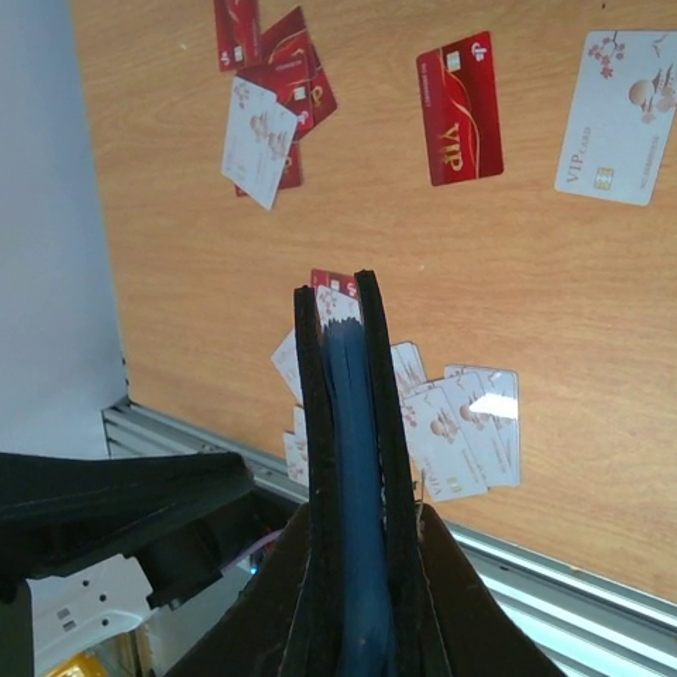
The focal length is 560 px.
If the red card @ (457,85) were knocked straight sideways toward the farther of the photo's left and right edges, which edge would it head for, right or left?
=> left
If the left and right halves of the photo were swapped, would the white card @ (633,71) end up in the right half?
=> no
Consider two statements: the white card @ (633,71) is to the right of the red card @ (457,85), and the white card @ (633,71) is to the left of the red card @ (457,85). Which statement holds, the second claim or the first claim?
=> the first claim
